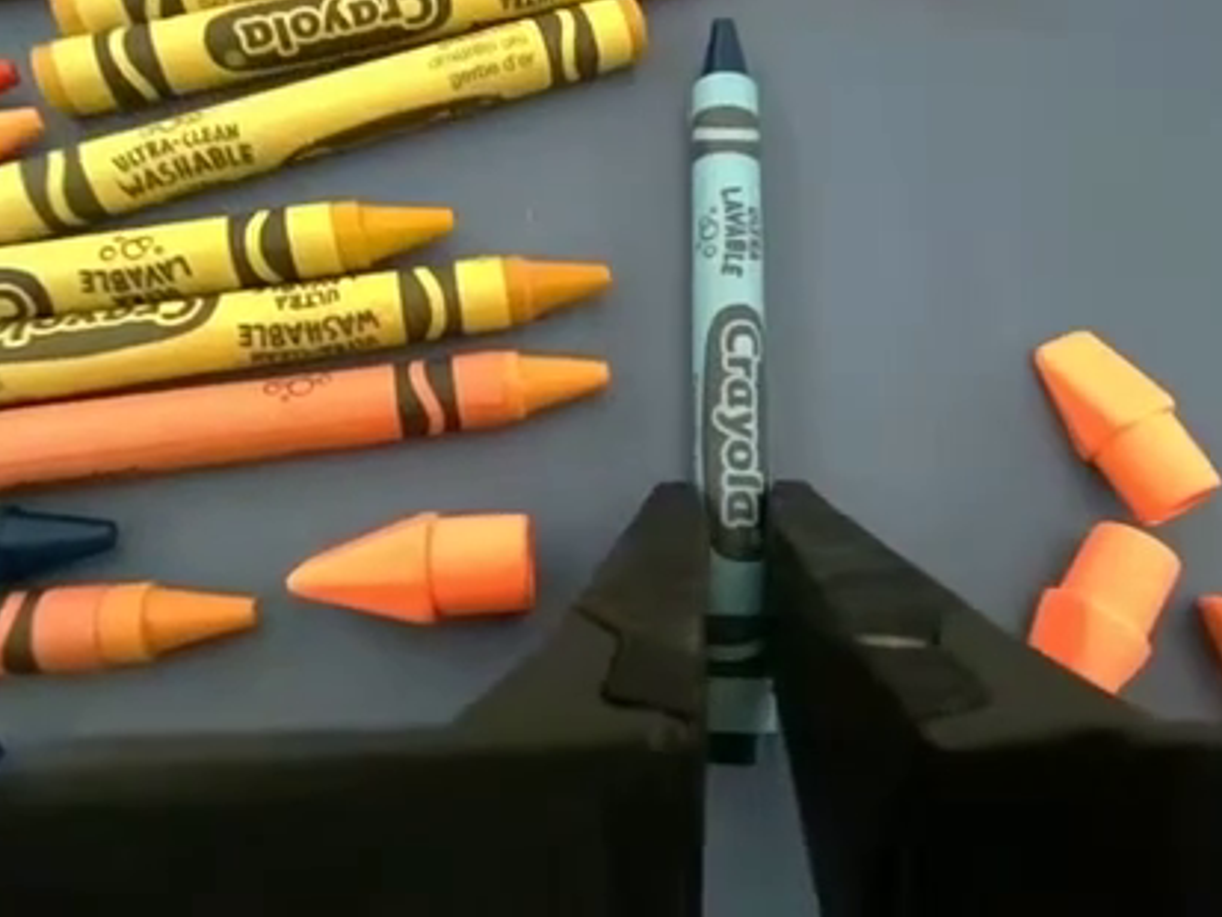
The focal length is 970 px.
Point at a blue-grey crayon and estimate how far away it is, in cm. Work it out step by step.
Position in the image: (723, 356)
Edge pixels: (720, 22), (739, 764)
Size in the image = √((739 - 720)² + (764 - 22)²) = 742 px
True size ≈ 8.9 cm
Depth = focal length × true size / size in the image = 970 × 8.9 / 742 = 11.6 cm
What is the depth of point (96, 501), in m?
0.102
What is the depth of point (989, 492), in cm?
11.6
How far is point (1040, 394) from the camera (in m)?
0.120
